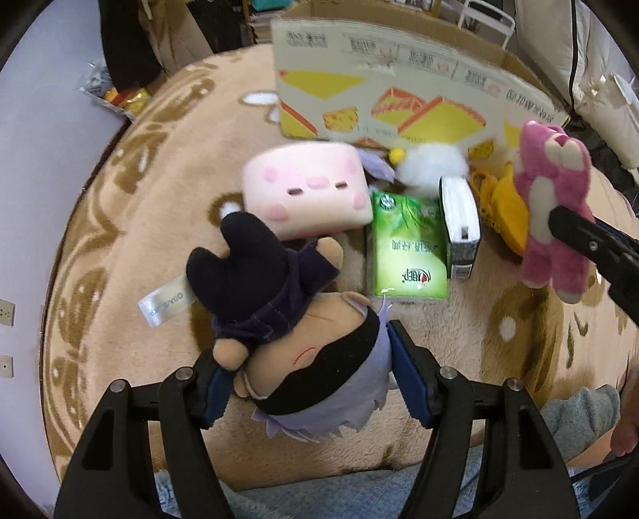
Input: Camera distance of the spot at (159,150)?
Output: 0.21 metres
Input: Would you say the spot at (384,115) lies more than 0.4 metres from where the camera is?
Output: no
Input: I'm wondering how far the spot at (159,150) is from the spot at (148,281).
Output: 0.15 metres
